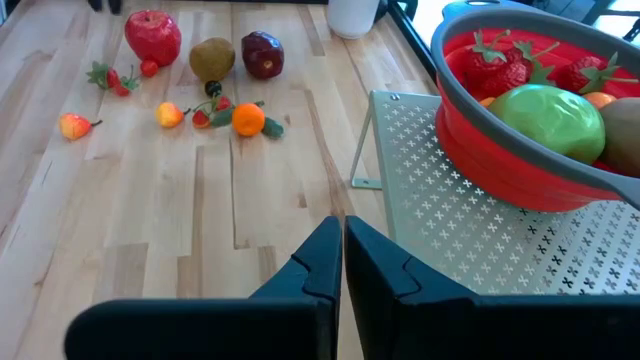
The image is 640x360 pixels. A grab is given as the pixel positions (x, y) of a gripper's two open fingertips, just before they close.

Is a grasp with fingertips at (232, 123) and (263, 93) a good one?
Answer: No

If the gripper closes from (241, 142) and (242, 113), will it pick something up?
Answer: Yes

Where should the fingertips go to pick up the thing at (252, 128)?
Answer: [[218, 122], [279, 129]]

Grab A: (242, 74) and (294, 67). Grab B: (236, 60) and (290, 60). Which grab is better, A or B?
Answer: B

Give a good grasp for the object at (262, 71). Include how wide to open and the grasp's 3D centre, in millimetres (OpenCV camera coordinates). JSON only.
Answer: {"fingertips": [[237, 62], [289, 56]], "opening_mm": 83, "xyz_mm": [-83, -188, 510]}

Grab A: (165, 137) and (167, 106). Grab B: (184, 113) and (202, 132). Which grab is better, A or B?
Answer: A

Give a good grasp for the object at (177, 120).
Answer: [[151, 115], [188, 125]]

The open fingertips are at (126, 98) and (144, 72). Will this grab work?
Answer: No

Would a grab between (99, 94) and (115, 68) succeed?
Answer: Yes

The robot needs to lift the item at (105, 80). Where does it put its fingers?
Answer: [[103, 91], [120, 73]]

